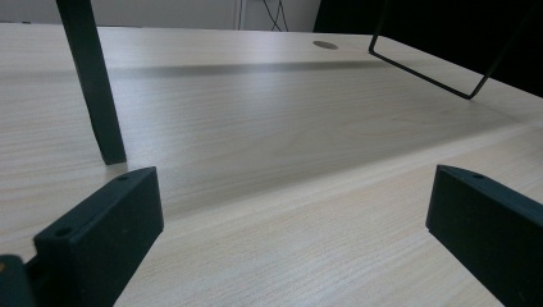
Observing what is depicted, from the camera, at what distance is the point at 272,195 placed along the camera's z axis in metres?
0.227

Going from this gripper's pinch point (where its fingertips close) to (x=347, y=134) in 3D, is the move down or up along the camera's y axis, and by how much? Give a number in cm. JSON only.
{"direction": "up", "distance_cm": 3.0}

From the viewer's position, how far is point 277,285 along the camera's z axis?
0.166 meters

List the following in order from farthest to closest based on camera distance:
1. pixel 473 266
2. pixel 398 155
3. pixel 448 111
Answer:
pixel 448 111 > pixel 398 155 > pixel 473 266

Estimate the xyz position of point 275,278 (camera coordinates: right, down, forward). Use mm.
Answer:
(3, 76, 170)

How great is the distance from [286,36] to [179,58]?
12.23 inches

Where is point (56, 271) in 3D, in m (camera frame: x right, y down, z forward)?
(-0.043, 0.024, 0.055)

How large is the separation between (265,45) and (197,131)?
355mm

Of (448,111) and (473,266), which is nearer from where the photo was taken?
(473,266)

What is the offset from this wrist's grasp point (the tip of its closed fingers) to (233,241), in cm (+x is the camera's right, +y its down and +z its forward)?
(-3.5, 5.1, 7.3)

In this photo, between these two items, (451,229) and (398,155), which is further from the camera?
(398,155)

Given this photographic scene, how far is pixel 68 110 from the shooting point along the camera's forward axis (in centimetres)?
27.8

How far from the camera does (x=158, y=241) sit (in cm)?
17.7

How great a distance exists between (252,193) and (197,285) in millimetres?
84

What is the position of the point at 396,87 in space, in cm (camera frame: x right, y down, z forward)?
(22.2, -11.8, 49.4)

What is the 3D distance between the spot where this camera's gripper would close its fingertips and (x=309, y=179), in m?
0.140

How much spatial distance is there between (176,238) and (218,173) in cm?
7.1

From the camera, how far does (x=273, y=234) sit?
196mm

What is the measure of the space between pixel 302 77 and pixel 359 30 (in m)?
1.351

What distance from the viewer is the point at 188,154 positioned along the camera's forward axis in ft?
0.829

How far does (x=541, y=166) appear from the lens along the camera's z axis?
1.119 feet

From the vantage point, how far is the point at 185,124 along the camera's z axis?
0.290 meters

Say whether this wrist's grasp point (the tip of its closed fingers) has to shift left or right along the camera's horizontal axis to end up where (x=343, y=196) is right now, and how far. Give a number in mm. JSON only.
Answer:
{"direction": "right", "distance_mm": 53}

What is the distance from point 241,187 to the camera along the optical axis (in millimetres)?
229

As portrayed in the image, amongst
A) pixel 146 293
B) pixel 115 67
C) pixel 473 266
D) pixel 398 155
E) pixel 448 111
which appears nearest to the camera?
pixel 473 266

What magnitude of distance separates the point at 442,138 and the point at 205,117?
30.1 cm

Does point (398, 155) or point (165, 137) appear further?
point (398, 155)
